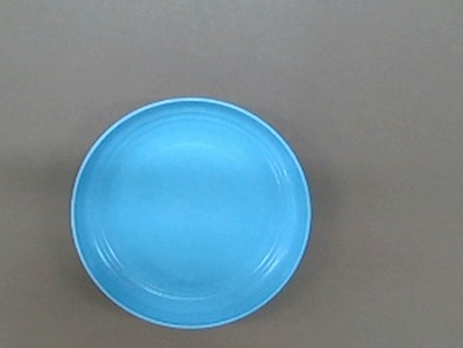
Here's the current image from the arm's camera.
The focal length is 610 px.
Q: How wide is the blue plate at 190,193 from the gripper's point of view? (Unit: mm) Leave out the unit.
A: 196
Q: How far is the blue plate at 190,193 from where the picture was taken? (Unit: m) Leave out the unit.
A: 0.519
